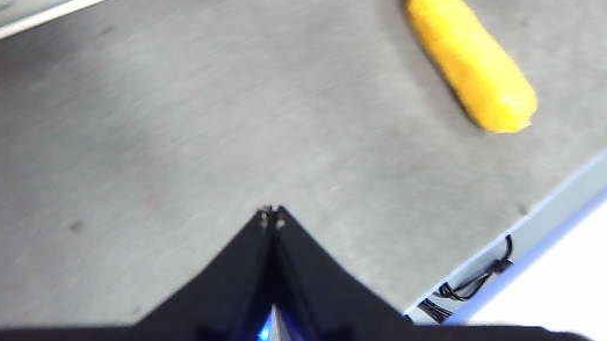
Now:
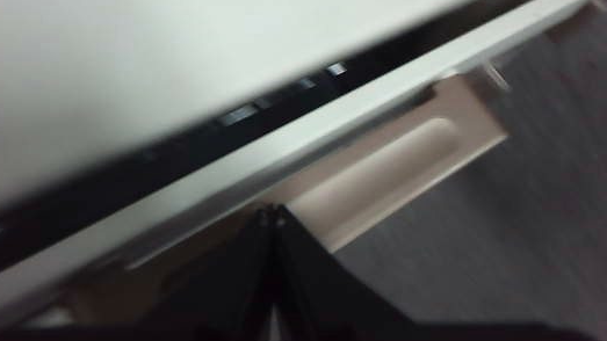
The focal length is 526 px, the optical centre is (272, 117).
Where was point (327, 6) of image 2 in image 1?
out of view
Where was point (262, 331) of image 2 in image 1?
on the gripper
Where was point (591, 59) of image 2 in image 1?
out of view
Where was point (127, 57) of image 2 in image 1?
out of view
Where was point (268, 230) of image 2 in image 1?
on the gripper
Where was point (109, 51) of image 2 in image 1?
out of view
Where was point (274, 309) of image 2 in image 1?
on the gripper
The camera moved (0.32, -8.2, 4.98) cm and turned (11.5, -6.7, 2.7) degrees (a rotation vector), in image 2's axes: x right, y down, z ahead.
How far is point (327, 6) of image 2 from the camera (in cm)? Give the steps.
Same point in image 1: out of view, so can't triangulate
Estimated depth ≈ 15.9 cm
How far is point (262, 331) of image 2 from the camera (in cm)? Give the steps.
Same point in image 1: it moves with the camera, so can't triangulate
Estimated depth ≈ 10.7 cm
